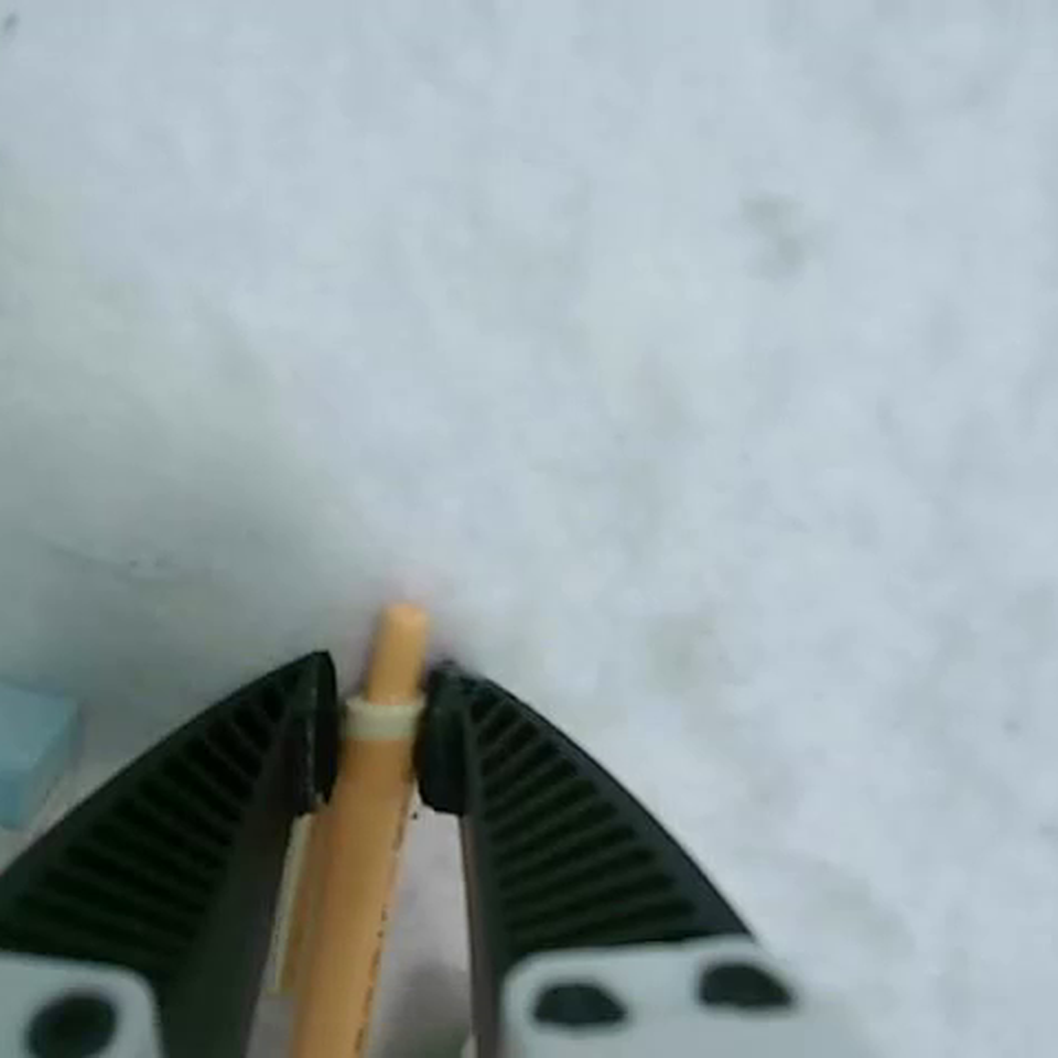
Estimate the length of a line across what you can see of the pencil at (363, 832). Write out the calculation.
True size ≈ 1.0 cm
Edge pixels: (326, 825), (402, 840)
Apparent size = √((402 − 326)² + (840 − 825)²) = 77 px
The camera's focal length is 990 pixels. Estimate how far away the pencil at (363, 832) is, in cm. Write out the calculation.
Distance from the camera = focal length × true size / apparent size = 990 × 1.0 / 77 = 12.9 cm
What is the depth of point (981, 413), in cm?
12.3
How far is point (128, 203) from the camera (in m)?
0.118
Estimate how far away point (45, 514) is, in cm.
13.4
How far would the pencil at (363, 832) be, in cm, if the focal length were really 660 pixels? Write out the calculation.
Distance from the camera = focal length × true size / apparent size = 660 × 1.0 / 77 = 8.6 cm
